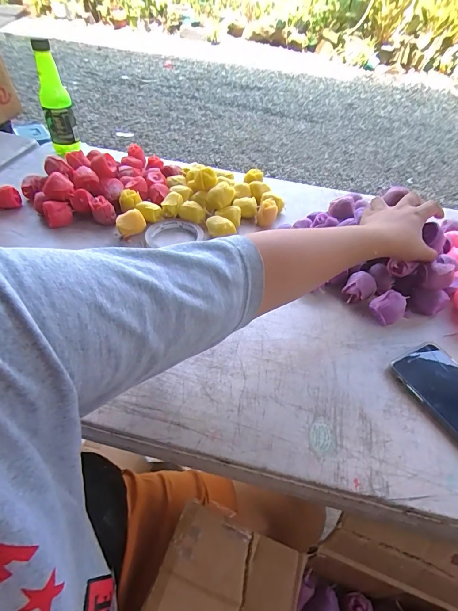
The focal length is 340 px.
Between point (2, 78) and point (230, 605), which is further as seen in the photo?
point (2, 78)

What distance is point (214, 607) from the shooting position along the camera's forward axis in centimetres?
37.0

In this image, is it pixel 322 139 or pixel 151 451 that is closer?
pixel 151 451

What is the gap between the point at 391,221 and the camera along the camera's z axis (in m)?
0.424

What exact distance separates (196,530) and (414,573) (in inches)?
9.68

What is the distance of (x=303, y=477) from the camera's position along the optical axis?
328mm

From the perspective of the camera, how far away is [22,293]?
6.61 inches

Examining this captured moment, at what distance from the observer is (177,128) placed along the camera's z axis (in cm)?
243.3

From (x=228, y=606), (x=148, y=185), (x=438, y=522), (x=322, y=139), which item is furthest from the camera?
(x=322, y=139)

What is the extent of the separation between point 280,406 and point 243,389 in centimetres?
4.3

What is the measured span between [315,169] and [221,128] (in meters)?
0.814

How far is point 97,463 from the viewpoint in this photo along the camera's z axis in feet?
1.581

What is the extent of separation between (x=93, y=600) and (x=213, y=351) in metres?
0.257

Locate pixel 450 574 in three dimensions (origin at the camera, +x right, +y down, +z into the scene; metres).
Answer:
(0.237, 0.288, 0.367)

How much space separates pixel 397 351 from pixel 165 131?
242.7 cm

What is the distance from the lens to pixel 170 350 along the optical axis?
0.252 metres

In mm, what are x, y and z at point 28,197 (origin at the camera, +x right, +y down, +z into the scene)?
(-344, -185, 590)

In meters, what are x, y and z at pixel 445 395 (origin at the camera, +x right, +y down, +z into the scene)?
(0.240, 0.100, 0.382)

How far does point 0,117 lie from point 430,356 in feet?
4.433

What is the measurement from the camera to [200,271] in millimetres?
263

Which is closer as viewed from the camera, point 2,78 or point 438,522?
point 438,522

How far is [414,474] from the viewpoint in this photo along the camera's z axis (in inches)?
13.07

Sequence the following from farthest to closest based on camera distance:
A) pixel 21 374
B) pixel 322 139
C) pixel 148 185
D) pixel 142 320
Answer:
pixel 322 139 > pixel 148 185 > pixel 142 320 > pixel 21 374
